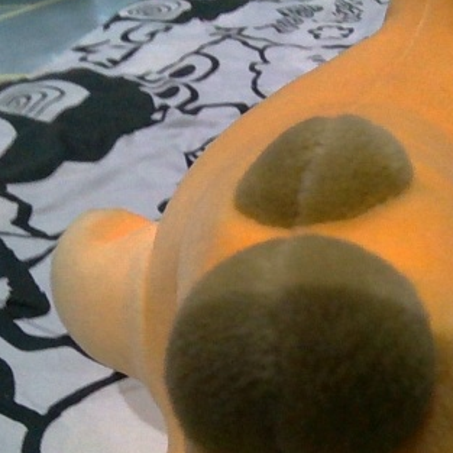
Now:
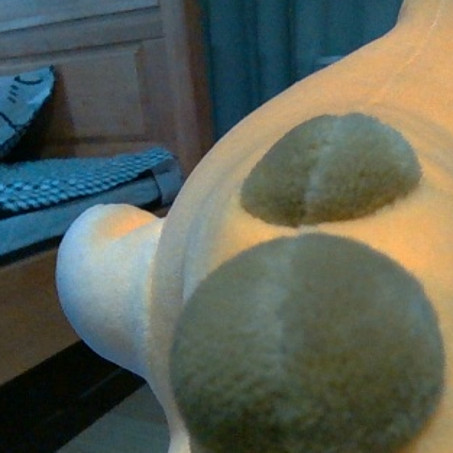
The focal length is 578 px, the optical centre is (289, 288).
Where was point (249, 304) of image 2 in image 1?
moved
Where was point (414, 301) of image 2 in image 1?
moved
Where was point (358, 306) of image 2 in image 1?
moved
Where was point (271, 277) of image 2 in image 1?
moved
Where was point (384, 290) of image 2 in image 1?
moved
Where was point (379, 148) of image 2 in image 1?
moved
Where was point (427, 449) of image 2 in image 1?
moved
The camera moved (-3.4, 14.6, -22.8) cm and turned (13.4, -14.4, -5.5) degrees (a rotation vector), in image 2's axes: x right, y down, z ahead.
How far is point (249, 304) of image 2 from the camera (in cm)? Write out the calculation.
Match in image 1: it moved, so can't triangulate
Depth by eye ≈ 7.0 cm
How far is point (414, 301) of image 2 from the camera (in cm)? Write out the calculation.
Match in image 1: it moved, so can't triangulate
Depth by eye ≈ 7.4 cm
